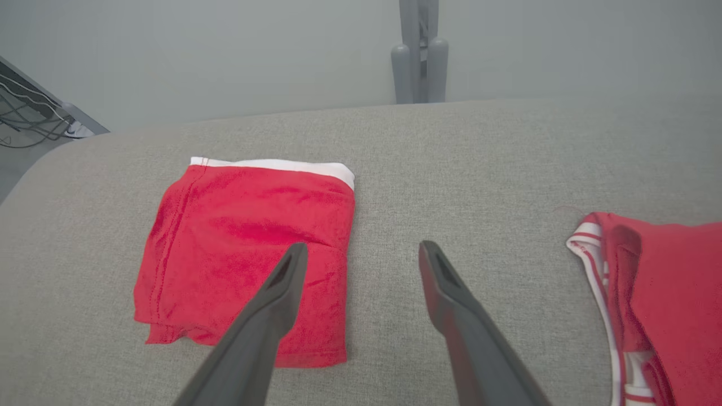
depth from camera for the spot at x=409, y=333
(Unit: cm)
19.6 centimeters
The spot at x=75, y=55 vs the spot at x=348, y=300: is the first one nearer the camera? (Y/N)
N
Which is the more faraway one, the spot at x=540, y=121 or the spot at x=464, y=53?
the spot at x=464, y=53
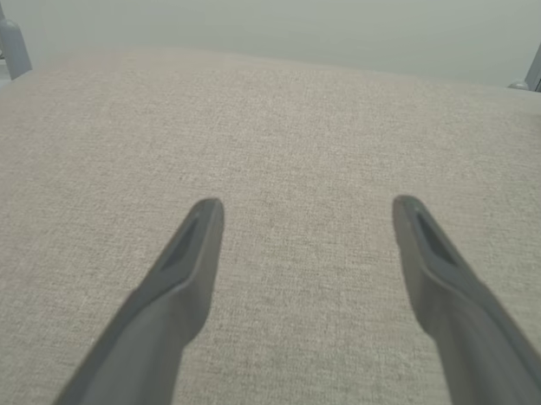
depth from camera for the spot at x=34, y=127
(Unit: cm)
31.2 centimeters
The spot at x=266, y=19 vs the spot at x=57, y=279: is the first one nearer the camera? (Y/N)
N
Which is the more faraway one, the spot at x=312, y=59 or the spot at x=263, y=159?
the spot at x=312, y=59
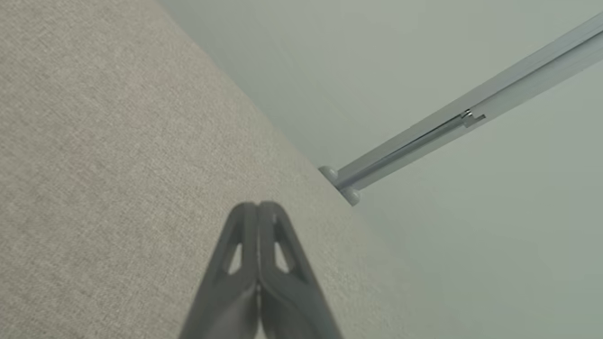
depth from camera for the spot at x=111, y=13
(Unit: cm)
25.9 centimeters
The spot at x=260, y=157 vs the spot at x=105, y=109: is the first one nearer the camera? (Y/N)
N
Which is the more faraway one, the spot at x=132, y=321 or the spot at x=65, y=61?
the spot at x=65, y=61
